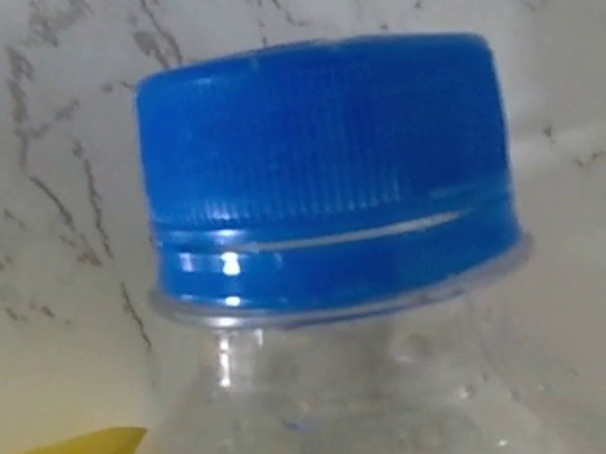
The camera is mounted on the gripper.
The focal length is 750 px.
Length of the straight line joining the spot at pixel (20, 364) and the blue cap @ (328, 175)? The spot at pixel (20, 364) and the blue cap @ (328, 175) sit about 4.6 cm from each other.
Let me know the depth of the blue cap @ (328, 175). The blue cap @ (328, 175) lies at roughly 6.9 cm from the camera.
Looking at this photo, what's the depth of the spot at pixel (524, 60)? Relative to the camera, the spot at pixel (524, 60) sits at a depth of 8.8 cm.
Depth of the spot at pixel (77, 253) from the viewer? The distance between the lens and the spot at pixel (77, 253) is 8.9 cm.
Compute the depth of the spot at pixel (511, 242) in camera coordinates. The distance from the camera to the spot at pixel (511, 242) comes out to 7.9 cm.
